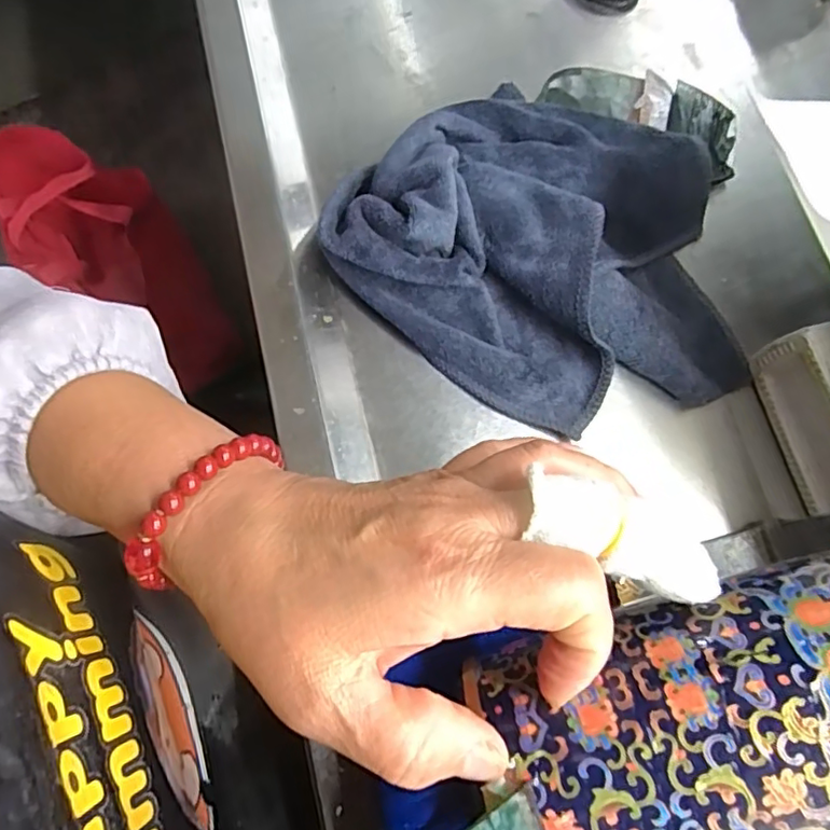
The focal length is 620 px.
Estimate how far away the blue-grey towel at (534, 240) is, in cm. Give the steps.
Opposite edges: (318, 227), (703, 227)
True size: about 20.7 cm
Size in the image = 703 - 318 = 385 px
Depth = focal length * true size / size in the image = 620 * 20.7 / 385 = 33.3 cm
